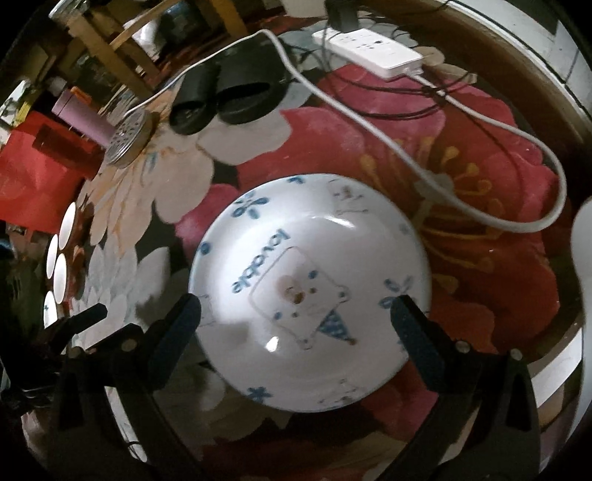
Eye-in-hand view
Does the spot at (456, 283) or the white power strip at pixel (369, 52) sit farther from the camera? white power strip at pixel (369, 52)
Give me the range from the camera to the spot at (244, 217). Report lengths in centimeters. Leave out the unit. 19.9
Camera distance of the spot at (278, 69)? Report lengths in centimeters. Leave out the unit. 26.3
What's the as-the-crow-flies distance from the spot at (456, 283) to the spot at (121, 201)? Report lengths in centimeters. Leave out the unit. 49.6
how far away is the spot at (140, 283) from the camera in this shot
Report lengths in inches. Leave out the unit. 10.2
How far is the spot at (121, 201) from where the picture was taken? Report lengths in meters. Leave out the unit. 0.324
